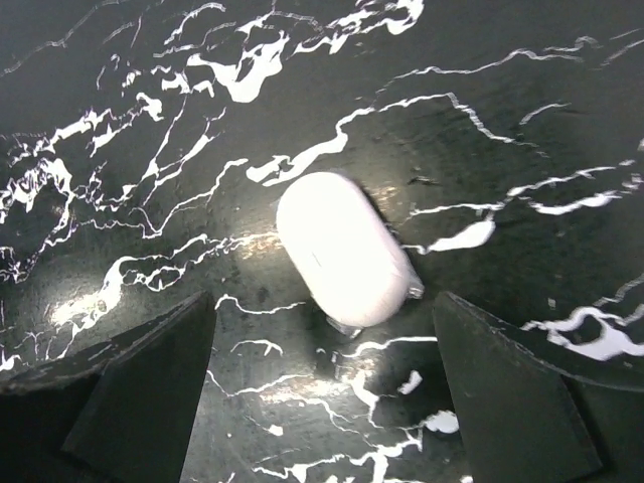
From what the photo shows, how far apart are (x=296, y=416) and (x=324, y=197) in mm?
101

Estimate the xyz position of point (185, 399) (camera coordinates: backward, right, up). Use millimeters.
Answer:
(-117, -42, -46)

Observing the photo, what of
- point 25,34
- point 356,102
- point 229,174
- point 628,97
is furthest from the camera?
point 25,34

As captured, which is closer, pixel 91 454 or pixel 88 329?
pixel 91 454

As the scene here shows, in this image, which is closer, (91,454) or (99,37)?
(91,454)

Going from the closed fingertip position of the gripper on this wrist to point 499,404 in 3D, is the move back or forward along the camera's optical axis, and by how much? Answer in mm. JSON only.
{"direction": "back", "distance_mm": 58}

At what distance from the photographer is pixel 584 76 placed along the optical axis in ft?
0.48

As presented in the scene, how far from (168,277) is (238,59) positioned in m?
0.12

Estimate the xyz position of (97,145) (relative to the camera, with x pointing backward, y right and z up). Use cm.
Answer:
(-23.0, -13.5, 5.9)

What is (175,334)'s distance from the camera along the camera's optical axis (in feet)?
0.36

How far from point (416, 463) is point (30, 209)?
265mm

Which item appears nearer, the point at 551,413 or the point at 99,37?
the point at 551,413

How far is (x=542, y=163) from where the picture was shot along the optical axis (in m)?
0.15

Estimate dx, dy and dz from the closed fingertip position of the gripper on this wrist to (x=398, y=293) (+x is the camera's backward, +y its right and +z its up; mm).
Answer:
(-2, 30, 1)

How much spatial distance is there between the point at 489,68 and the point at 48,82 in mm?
259

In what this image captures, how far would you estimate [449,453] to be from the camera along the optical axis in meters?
0.16

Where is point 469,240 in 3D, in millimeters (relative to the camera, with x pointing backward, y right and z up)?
(-159, 58, 2)

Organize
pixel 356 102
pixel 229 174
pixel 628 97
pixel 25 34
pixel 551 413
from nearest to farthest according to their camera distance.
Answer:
1. pixel 551 413
2. pixel 628 97
3. pixel 356 102
4. pixel 229 174
5. pixel 25 34

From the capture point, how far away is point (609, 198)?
14.3cm

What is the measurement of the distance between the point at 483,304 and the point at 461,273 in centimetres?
1.5

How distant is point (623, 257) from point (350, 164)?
0.363ft

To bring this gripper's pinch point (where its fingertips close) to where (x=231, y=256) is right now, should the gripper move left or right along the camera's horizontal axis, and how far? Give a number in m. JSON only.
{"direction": "left", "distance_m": 0.045}

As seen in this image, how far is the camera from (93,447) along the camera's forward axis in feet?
0.23

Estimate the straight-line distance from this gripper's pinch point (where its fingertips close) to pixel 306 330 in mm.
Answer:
38

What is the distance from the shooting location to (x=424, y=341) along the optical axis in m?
0.16

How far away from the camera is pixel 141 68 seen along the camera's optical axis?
22.1 centimetres

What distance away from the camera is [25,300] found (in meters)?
0.24
